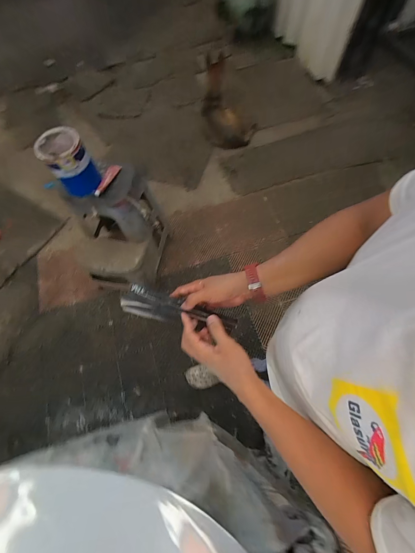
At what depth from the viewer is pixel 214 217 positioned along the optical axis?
66.85 inches

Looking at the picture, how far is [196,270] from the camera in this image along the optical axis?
1.620 metres

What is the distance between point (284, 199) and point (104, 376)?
158.4 cm

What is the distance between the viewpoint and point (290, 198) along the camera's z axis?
1717 mm

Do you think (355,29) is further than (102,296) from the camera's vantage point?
Yes

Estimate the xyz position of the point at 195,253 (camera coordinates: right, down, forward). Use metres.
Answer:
(-0.077, -0.154, 1.640)

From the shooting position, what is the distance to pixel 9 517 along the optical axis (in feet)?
1.743

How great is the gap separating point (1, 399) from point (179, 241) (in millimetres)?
1239

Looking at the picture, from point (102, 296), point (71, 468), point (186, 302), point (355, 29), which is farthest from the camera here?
point (355, 29)

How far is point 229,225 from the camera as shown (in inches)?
66.25

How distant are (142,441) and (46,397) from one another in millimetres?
783

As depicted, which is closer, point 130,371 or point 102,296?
point 130,371

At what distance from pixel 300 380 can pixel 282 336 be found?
0.303 feet

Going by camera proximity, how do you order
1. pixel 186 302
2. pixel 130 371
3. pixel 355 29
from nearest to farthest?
pixel 186 302, pixel 130 371, pixel 355 29

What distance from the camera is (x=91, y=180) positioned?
1.067m

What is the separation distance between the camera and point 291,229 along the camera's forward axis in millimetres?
1652

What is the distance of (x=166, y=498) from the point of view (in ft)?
1.780

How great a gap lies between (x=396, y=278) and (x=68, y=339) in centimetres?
162.7

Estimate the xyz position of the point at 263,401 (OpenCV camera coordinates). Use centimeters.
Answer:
(8.8, 19.7, 39.0)

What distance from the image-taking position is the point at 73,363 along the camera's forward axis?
1.387 meters

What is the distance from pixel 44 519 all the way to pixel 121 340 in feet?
2.939

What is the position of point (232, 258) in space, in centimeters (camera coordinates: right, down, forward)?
(16.7, -11.8, 164.4)

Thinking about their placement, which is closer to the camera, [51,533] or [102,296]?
[51,533]
